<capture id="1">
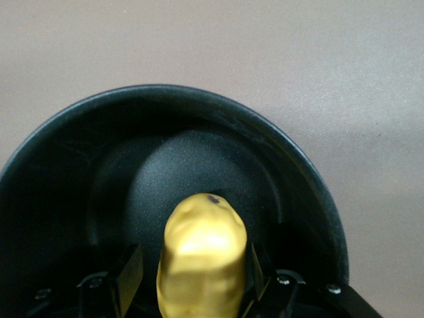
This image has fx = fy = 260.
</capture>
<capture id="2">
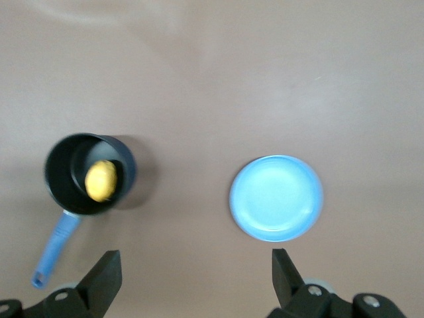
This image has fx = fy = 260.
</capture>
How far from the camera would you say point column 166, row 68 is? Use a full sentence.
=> The distance from the camera to point column 166, row 68 comes out to 56.9 centimetres.
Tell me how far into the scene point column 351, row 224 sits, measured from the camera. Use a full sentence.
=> The photo places point column 351, row 224 at a depth of 59.8 centimetres.
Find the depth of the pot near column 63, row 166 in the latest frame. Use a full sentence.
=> From the lens, the pot near column 63, row 166 in the latest frame is about 57.3 centimetres away.
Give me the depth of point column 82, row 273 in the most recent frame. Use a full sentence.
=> The photo places point column 82, row 273 in the most recent frame at a depth of 63.0 centimetres.
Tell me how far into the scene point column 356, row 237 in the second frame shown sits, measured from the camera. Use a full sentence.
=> The estimated depth of point column 356, row 237 in the second frame shown from the camera is 60.1 centimetres.
